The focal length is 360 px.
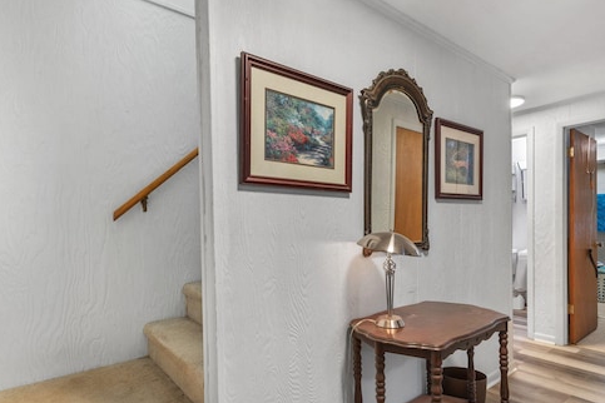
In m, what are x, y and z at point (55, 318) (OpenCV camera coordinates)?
(-1.23, 0.59, 1.86)

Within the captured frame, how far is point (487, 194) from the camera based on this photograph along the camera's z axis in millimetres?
2622

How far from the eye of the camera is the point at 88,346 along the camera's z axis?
1936mm

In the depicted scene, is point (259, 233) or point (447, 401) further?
point (447, 401)

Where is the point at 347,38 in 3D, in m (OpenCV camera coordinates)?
(0.23, -0.80, 1.79)

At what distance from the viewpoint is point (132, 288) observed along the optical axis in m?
2.09

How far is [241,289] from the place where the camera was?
1.39m

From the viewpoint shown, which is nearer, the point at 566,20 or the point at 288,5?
the point at 288,5

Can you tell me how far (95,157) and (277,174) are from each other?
1.14 meters

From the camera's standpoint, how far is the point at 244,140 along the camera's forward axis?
1.41 meters

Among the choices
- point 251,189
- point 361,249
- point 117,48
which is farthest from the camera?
point 117,48

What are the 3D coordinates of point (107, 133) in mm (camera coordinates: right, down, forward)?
(-1065, -368, 2065)

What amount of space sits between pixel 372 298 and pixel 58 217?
1.66 m

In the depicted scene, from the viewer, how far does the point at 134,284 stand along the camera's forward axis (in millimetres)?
2100

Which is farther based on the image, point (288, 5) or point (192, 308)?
point (192, 308)

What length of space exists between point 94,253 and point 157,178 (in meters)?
0.53

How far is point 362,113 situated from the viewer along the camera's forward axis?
183 centimetres

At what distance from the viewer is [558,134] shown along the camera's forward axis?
3.40 metres

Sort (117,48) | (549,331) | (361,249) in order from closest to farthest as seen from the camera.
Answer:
(361,249), (117,48), (549,331)

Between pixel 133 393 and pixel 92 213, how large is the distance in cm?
95

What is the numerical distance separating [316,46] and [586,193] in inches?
140

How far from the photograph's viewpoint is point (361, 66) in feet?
6.06

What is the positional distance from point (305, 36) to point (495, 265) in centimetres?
217
